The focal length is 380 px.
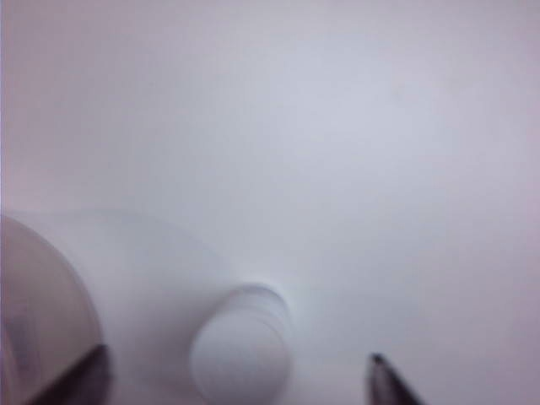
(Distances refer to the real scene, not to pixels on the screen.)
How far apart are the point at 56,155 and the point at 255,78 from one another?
0.103 meters

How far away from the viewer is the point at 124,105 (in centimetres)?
18.6

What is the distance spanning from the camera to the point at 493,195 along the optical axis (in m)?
0.180

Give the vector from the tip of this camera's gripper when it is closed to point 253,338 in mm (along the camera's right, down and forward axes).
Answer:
(2, 5, 23)

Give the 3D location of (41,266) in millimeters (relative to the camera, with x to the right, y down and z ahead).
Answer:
(-111, 31, 183)

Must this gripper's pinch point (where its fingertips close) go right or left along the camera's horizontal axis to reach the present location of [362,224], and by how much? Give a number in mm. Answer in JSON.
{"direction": "right", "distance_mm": 50}

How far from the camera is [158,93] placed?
18.6cm

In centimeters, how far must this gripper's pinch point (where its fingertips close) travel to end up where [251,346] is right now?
2.4

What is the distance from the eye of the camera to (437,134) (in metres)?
0.182

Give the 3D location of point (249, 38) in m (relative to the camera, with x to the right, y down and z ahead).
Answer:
(-0.012, -0.078, 0.185)

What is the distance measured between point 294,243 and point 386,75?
0.299ft

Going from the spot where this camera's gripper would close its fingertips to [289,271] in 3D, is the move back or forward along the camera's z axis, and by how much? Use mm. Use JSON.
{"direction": "forward", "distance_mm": 86}

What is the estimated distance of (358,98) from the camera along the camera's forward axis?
18.3cm

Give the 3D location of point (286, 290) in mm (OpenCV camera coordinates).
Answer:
(6, 42, 182)

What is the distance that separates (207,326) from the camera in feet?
0.389

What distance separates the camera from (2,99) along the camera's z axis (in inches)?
7.38

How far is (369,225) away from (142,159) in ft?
0.372

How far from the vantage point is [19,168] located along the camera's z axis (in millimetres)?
186

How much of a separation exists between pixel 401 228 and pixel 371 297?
3.5 centimetres

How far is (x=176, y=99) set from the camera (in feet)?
0.608

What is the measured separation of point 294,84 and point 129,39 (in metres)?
0.083

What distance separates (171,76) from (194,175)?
49mm
